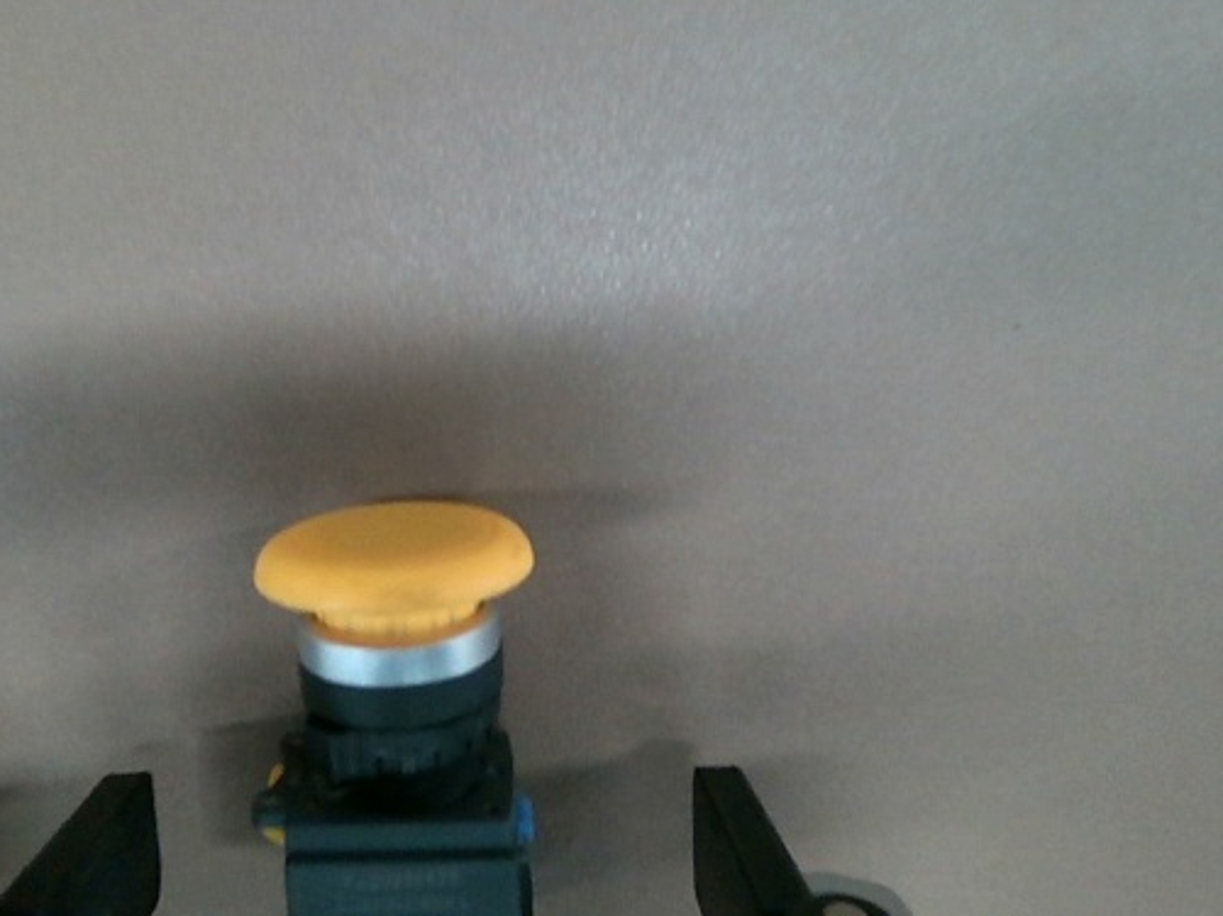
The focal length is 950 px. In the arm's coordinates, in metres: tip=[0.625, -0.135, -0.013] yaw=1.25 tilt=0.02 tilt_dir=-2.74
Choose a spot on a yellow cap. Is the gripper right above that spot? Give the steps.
Yellow cap: pixel (394, 558)
Going straight down, the gripper lands at: (424, 789)
Offset right in the picture: about -0.002 m
Offset up in the picture: about 0.046 m
Picture right, in the arm's axes = (cos(yaw), sin(yaw)) = (cos(1.25), sin(1.25)) = (0.315, 0.949)
Picture up, in the arm's axes = (-sin(yaw), cos(yaw)) = (-0.949, 0.315)
Move = offset right * picture right + offset up * picture up = -0.002 * (0.315, 0.949) + 0.046 * (-0.949, 0.315) = (-0.044, 0.013) m
New position = tip + move = (0.625, -0.135) + (-0.044, 0.013) = (0.581, -0.122) m
Distance to move = sqrt((-0.044)^2 + 0.013^2) = 0.046 m
Lined up (within 0.02 m)? 0.046 >= 0.02, so no
